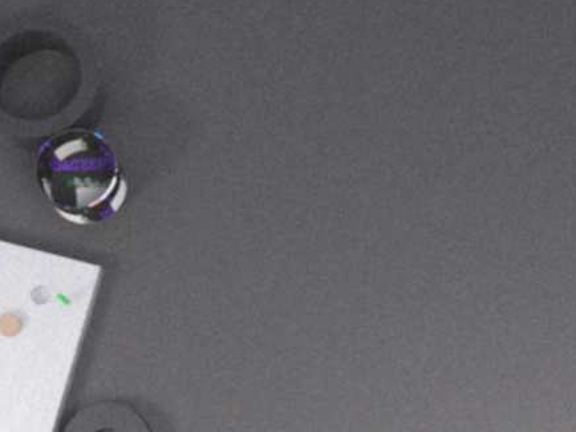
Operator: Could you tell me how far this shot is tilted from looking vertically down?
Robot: Around 12°.
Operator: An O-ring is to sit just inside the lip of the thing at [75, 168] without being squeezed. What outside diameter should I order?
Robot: Around 6.2 centimeters.
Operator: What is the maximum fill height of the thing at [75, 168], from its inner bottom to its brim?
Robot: Around 5.4 centimeters.
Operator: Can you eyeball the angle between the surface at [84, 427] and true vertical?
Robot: Around 89°.
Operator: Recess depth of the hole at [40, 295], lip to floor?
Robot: Around 1.0 centimeters.
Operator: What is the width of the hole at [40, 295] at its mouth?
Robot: Around 1.6 centimeters.
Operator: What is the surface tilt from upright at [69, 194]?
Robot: Around 90°.
